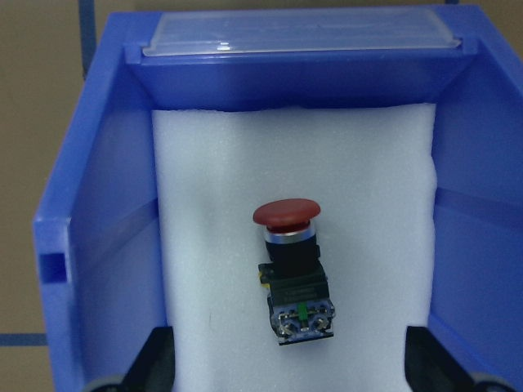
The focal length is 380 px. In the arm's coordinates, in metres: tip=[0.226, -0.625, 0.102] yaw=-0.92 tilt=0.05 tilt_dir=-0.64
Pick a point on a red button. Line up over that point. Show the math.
Red button: pixel (290, 269)
Where the gripper would land: (282, 292)
Offset right in the picture ≈ 0.005 m
Offset up in the picture ≈ 0.013 m
Picture right, in the arm's axes = (cos(yaw), sin(yaw)) = (cos(-0.92), sin(-0.92)) = (0.606, -0.796)
Picture up, in the arm's axes = (-sin(yaw), cos(yaw)) = (0.796, 0.606)
Move = offset right * picture right + offset up * picture up = 0.005 * (0.606, -0.796) + 0.013 * (0.796, 0.606) = (0.013, 0.004) m
New position = tip + move = (0.226, -0.625) + (0.013, 0.004) = (0.239, -0.621) m
Distance to move = sqrt(0.013^2 + 0.004^2) = 0.014 m
Lined up to begin with (within 0.02 m)? 0.014 < 0.02, so yes
